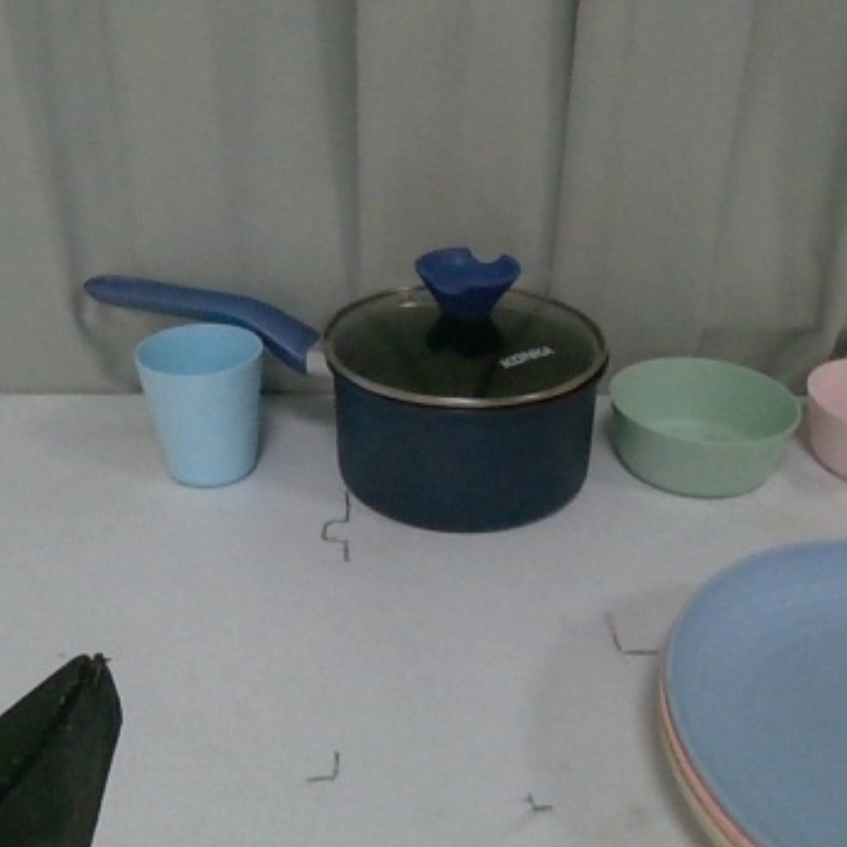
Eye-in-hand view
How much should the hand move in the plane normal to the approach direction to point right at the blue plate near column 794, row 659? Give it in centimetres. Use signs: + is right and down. (17.3, 23.9)
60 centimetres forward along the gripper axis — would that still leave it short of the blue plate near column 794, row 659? nope
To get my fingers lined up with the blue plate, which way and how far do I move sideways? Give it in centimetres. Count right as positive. 17.3
